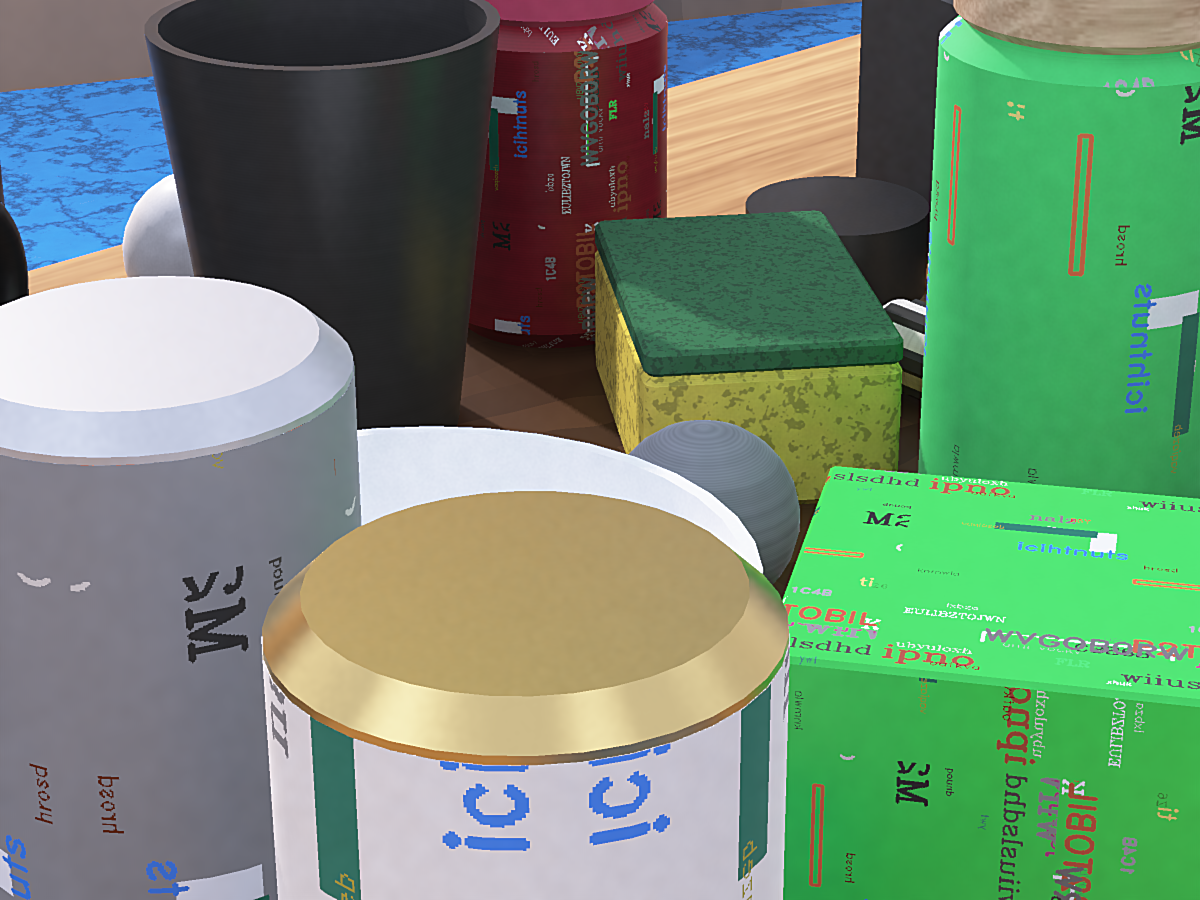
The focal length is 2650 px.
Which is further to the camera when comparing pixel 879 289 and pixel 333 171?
pixel 879 289

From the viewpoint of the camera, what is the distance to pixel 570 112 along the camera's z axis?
0.650 m

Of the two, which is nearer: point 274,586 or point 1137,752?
point 274,586

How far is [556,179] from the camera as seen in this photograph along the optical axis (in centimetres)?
65.7

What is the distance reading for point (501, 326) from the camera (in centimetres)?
67.6

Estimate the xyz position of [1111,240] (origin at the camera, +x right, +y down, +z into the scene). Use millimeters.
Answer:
(99, -41, 513)

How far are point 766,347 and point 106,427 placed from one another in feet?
0.945

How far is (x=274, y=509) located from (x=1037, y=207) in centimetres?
24.0

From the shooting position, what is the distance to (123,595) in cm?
31.1

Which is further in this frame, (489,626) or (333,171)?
(333,171)

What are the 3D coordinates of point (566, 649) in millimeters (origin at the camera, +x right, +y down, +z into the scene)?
(-3, 19, 253)

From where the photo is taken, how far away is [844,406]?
0.585 m

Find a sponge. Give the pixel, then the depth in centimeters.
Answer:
(748, 338), 58.1 centimeters

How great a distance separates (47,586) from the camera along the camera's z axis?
1.024 ft

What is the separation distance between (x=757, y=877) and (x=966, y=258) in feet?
0.931

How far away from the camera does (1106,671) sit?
363mm

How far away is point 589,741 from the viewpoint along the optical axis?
0.244 meters

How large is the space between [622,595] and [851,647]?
112 mm
